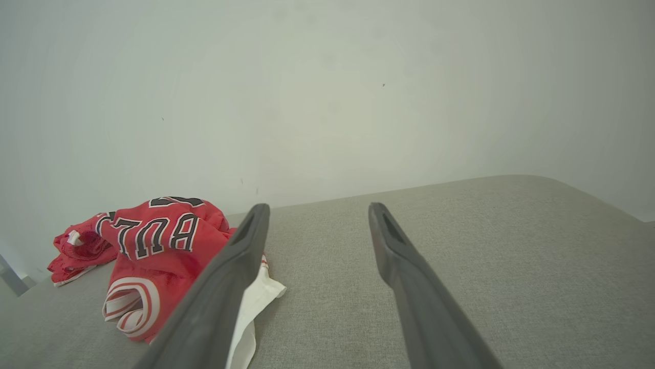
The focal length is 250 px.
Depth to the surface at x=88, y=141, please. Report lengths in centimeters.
69.5
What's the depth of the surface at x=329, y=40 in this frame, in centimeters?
54.1
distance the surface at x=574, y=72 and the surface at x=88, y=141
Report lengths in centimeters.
120.9
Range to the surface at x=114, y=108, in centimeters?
64.9
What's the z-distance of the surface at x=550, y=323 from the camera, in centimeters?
20.1
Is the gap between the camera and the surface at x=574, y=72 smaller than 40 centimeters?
No.
